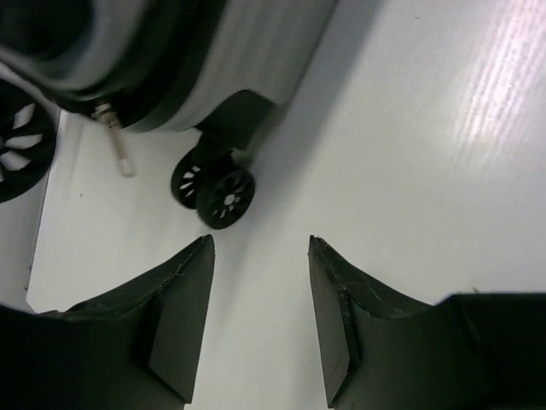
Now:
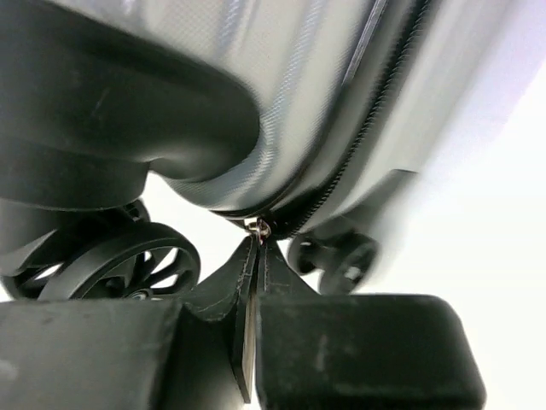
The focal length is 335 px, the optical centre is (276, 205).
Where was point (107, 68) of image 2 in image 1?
out of view
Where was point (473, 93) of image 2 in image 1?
[319, 49]
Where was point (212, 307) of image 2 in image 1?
on the gripper
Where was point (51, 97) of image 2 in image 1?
out of view
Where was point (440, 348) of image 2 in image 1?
on the gripper
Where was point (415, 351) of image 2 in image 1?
on the gripper
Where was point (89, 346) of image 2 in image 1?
on the gripper
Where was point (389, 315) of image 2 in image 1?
on the gripper
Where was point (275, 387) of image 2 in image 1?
on the gripper
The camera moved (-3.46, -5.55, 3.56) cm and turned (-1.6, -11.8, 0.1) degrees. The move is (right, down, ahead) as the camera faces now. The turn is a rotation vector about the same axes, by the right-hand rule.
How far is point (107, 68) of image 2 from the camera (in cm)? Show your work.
Same point in image 1: out of view, so can't triangulate
Depth: about 7.7 cm
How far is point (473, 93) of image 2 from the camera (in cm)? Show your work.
Same point in image 1: (319, 49)
Lens distortion: small
Corrected for the turn = (319, 49) rotated by (1.6, 11.8, -0.1) degrees = (393, 29)
Disparity in x = 393 - 473 = -80 px
Pixels from centre = 393 - 276 = 117 px
Depth = (focal length * move right - pixels from centre * move ahead) / disparity = (335 * (-3.46) - 117 * 3.56) / (-80) = (-1159.1 - 416.52) / (-80) = -1575.62 / (-80) = 19.7 cm
